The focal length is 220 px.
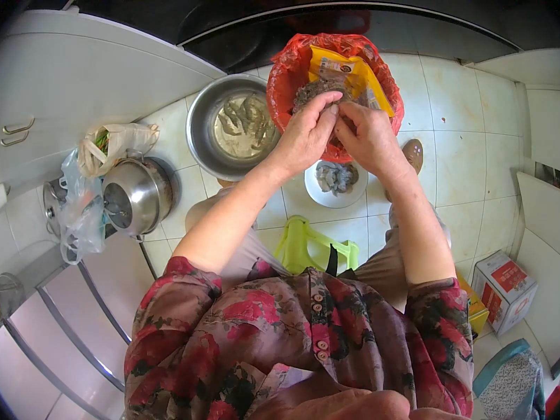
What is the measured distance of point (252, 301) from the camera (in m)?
0.263

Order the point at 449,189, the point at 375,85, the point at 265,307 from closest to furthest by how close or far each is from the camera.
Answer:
the point at 265,307 → the point at 375,85 → the point at 449,189

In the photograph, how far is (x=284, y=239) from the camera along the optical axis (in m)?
0.741

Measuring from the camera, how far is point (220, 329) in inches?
8.61

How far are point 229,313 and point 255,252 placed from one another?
0.197 m

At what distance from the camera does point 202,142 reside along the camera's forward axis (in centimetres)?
69.3

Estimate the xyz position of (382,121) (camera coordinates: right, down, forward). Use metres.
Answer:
(0.124, -0.108, 0.224)

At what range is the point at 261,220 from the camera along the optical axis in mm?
883

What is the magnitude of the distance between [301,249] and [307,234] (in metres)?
0.089

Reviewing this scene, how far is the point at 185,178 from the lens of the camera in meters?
0.805

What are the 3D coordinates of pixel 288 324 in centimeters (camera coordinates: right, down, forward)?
(1.0, 14.7, 25.0)

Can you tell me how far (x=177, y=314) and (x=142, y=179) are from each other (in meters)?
0.568

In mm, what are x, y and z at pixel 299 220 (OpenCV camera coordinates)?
(69, 38, 780)

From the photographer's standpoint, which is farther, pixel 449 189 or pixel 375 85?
pixel 449 189

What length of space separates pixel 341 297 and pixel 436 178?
2.196ft

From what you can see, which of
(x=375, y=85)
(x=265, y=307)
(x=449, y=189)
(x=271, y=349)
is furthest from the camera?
(x=449, y=189)

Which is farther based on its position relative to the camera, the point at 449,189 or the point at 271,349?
the point at 449,189

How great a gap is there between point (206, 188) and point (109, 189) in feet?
1.264

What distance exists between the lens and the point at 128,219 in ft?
2.139

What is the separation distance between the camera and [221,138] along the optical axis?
0.720 metres

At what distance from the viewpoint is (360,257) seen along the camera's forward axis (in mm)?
790

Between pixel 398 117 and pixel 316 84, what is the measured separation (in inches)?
10.10
